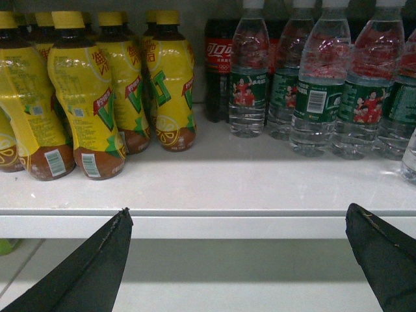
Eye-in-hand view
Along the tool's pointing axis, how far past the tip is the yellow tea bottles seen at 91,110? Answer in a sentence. Depth-wise, along the approach, the yellow tea bottles seen at 91,110 lies in front of the fingers by 223 millimetres.
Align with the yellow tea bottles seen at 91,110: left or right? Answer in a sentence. Relative to the gripper, the yellow tea bottles seen at 91,110 is on the left.
